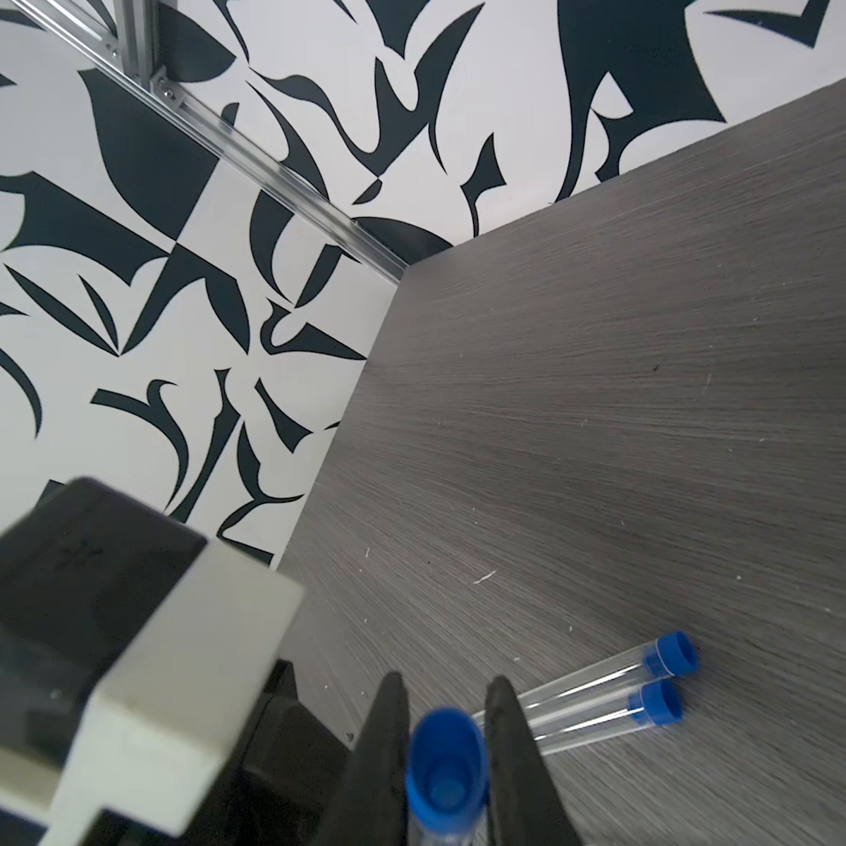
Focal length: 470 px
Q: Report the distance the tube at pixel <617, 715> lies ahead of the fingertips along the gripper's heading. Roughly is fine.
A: About 8 cm.
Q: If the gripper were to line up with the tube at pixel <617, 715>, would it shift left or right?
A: From what I can see, right.
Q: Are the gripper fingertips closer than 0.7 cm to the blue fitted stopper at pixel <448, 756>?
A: No
